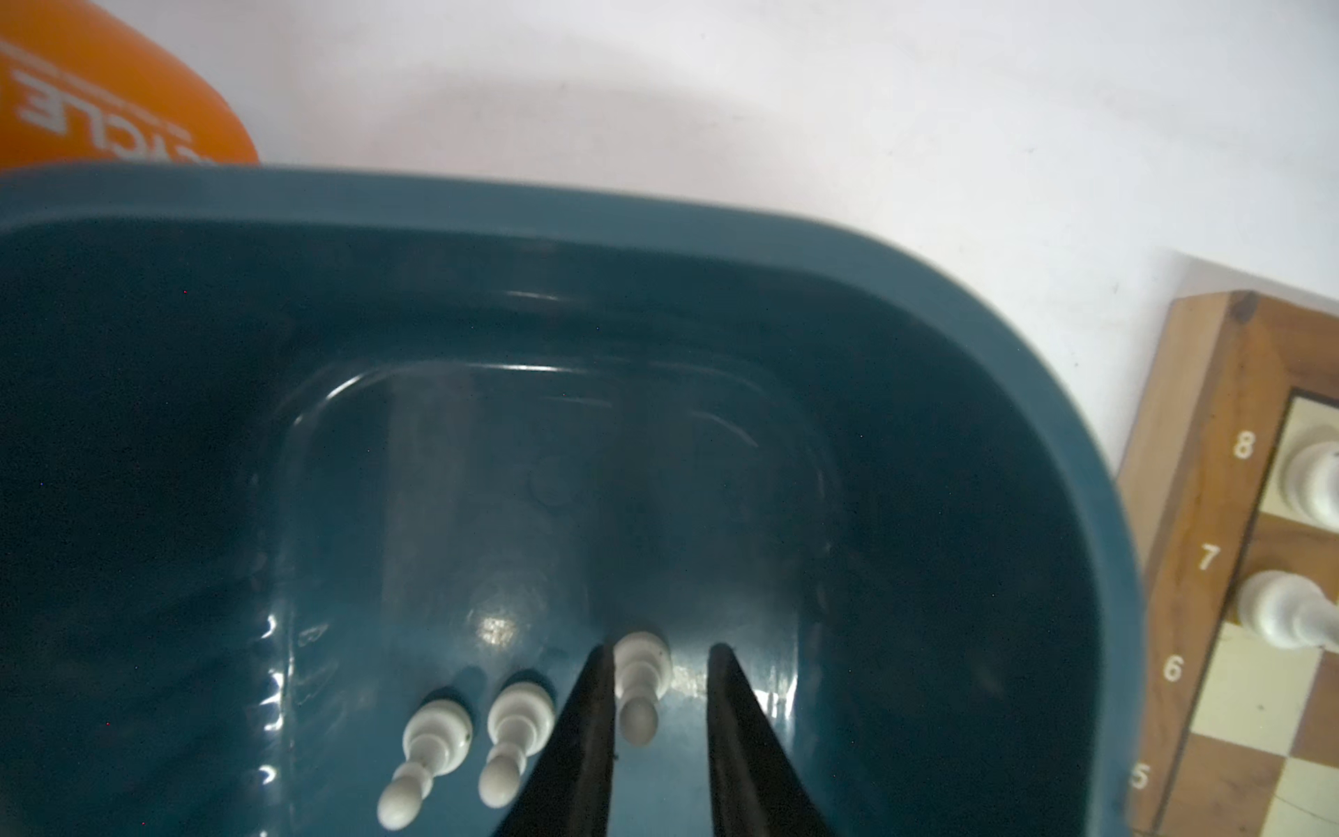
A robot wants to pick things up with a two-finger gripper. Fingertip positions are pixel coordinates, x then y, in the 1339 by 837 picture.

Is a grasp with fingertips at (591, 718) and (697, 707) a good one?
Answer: Yes

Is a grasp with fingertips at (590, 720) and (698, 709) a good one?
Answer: Yes

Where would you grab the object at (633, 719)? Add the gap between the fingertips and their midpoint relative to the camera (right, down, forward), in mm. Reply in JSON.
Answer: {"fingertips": [[593, 709], [693, 698]], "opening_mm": 25, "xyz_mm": [-5, 69, 116]}

